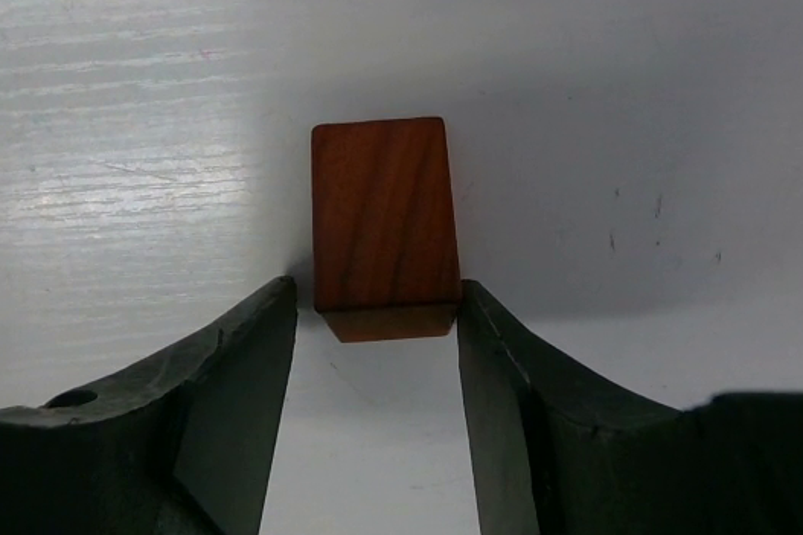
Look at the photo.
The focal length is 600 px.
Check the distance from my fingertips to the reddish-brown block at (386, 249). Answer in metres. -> 0.024 metres, roughly.
